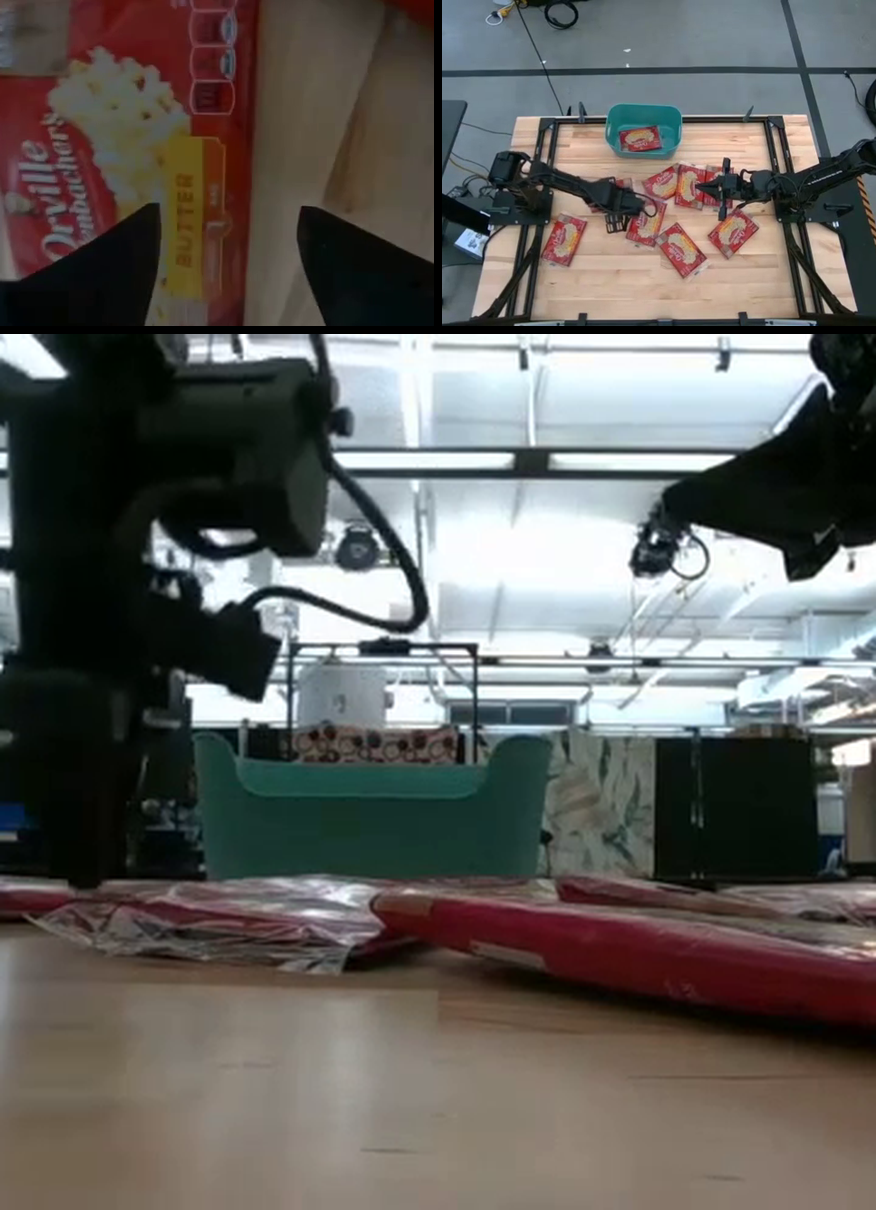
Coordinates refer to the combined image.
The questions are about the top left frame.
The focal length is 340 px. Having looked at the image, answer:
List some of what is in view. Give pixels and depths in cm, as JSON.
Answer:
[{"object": "butter popcorn packet", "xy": [117, 138], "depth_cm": 12.0}]

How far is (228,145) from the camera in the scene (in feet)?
0.376

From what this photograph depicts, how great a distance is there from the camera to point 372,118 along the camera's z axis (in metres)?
0.110

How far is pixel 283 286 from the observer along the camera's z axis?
134mm

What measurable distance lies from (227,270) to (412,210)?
0.225 ft

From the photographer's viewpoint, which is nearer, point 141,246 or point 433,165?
point 141,246

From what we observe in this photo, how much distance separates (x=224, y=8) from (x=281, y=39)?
21 mm

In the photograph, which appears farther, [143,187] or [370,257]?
[143,187]

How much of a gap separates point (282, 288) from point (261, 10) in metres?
0.102

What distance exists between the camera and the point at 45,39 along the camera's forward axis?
11.7cm

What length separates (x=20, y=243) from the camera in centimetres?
14.1

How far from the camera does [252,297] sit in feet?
0.454

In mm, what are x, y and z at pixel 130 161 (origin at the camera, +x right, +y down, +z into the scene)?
(-31, 0, 121)

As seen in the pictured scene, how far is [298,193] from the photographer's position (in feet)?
0.401

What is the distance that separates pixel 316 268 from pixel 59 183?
0.099 metres

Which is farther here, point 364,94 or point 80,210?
point 80,210

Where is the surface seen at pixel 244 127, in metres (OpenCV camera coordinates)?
(0.009, -0.012, 0.114)

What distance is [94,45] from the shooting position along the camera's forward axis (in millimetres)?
114
